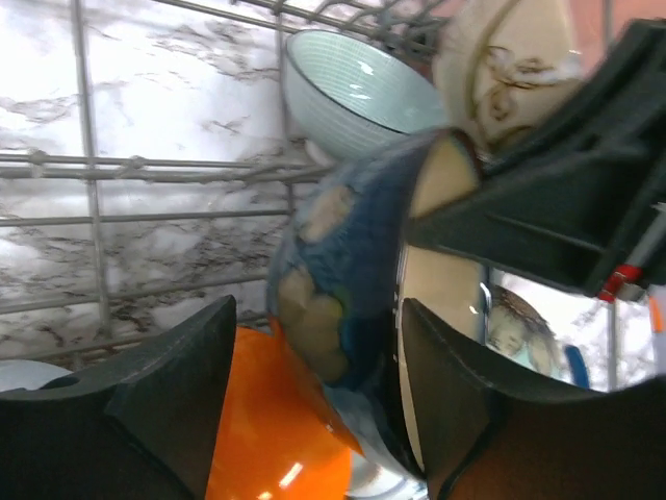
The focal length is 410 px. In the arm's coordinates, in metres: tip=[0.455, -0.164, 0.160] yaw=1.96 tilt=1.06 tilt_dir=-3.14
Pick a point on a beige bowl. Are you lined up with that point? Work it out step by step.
Beige bowl: at (507, 67)
Going straight down, the gripper lands at: (317, 306)
Gap right in the image ≈ 0.091 m
Gap up in the image ≈ 0.109 m
Image right, in the arm's axes = (cos(yaw), sin(yaw)) = (cos(1.96), sin(1.96)) = (-0.379, 0.925)
Image up, in the arm's axes = (-sin(yaw), cos(yaw)) = (-0.925, -0.379)
Move = gap right * image right + gap up * image up = 0.091 * (-0.379, 0.925) + 0.109 * (-0.925, -0.379) = (-0.135, 0.043) m
New position = tip + move = (0.455, -0.164) + (-0.135, 0.043) = (0.320, -0.121) m
Length of the move = sqrt((-0.135)^2 + 0.043^2) = 0.142 m
Lined up (within 0.02 m)? 0.142 >= 0.02, so no
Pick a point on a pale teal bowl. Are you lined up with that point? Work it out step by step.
Pale teal bowl: at (355, 99)
Going straight down, the gripper lands at: (317, 306)
Gap right in the image ≈ 0.085 m
Gap up in the image ≈ 0.134 m
Image right, in the arm's axes = (cos(yaw), sin(yaw)) = (cos(1.96), sin(1.96)) = (-0.379, 0.925)
Image up, in the arm's axes = (-sin(yaw), cos(yaw)) = (-0.925, -0.379)
Move = gap right * image right + gap up * image up = 0.085 * (-0.379, 0.925) + 0.134 * (-0.925, -0.379) = (-0.156, 0.028) m
New position = tip + move = (0.455, -0.164) + (-0.156, 0.028) = (0.299, -0.136) m
Length of the move = sqrt((-0.156)^2 + 0.028^2) = 0.158 m
Lined up (within 0.02 m)? 0.158 >= 0.02, so no
